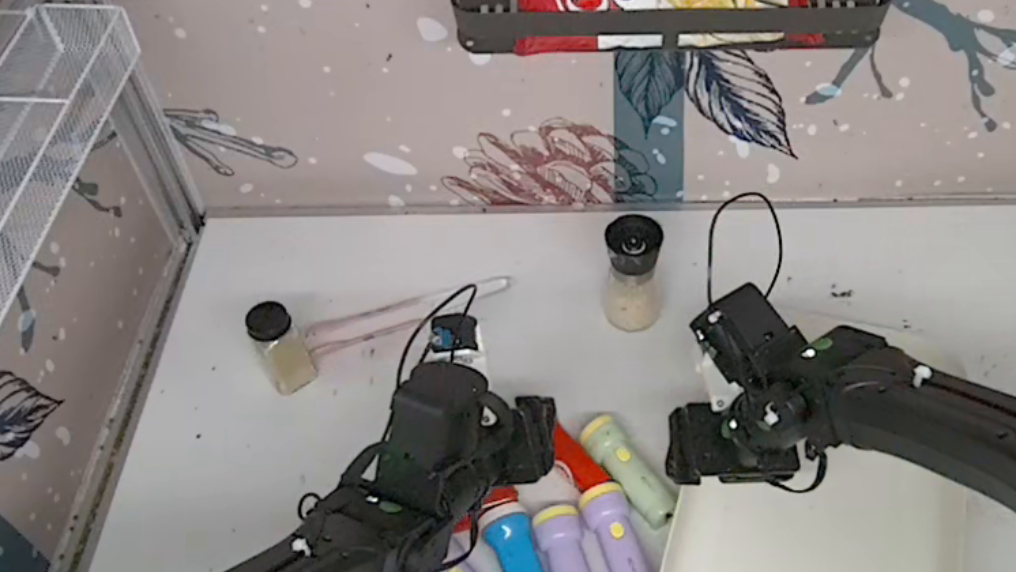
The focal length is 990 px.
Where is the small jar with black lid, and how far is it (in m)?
(289, 357), 1.019 m
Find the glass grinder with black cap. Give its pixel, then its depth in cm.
(631, 241), 104.9 cm
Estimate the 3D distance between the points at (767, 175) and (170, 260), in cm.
76.6
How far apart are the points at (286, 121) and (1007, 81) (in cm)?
85.0
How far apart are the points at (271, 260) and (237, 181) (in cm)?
11.6
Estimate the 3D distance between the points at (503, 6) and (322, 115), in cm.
33.0
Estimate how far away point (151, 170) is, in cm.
119.5
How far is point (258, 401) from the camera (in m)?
1.065
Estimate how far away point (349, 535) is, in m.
0.627
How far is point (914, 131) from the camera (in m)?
1.210
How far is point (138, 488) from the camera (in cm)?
99.8
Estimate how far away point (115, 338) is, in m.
1.152
